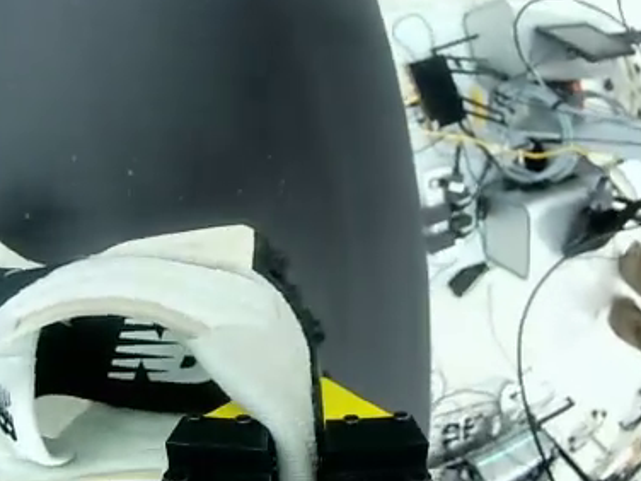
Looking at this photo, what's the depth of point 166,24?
0.20 m.
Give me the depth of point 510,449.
1.42 m.
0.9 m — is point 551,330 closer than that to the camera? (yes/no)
No.
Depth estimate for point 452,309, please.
1.26 m.
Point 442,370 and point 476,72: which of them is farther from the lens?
Point 442,370.
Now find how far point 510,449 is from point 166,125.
1.97 m.
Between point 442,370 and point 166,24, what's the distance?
1.46 m.
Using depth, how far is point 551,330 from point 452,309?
0.68 m.
